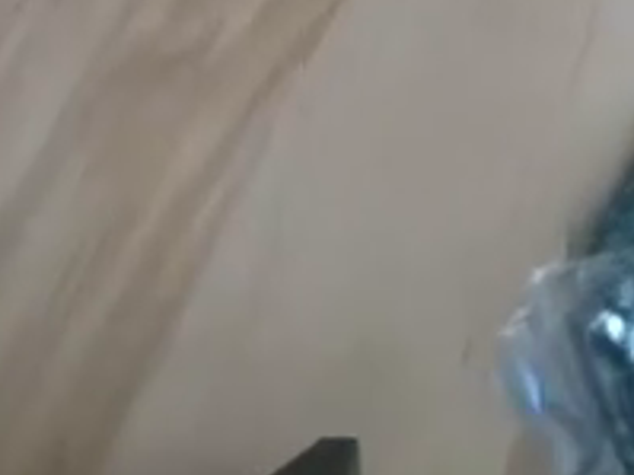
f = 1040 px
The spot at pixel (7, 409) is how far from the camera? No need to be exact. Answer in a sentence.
Looking through the camera, the spot at pixel (7, 409) is about 11 centimetres away.
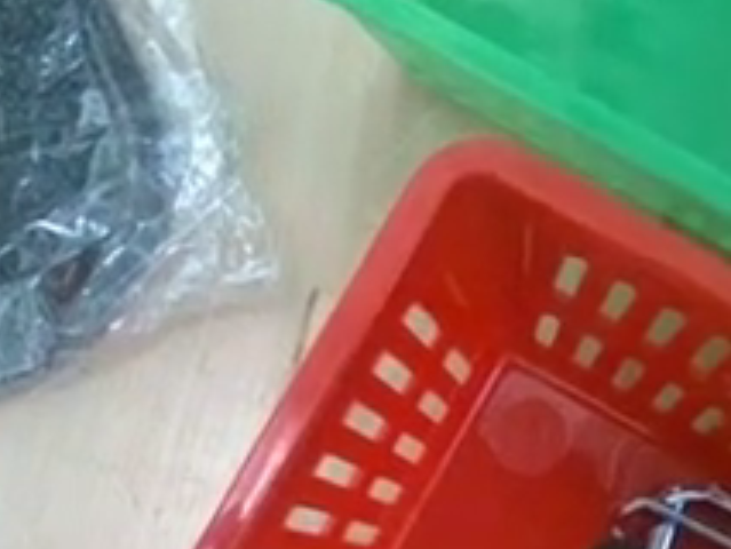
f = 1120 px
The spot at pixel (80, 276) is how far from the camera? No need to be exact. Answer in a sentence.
Looking through the camera, the spot at pixel (80, 276) is about 18 centimetres away.
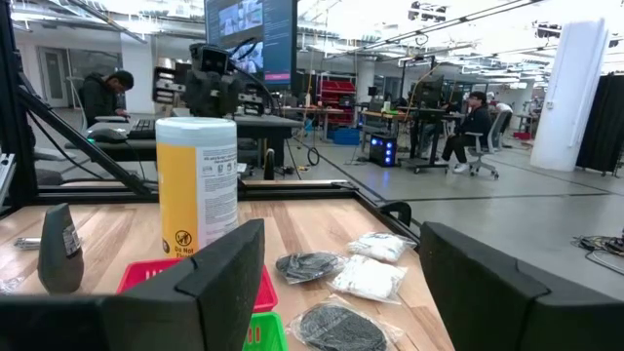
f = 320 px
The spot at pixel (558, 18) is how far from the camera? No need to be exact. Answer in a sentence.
Looking through the camera, the spot at pixel (558, 18) is about 541 centimetres away.
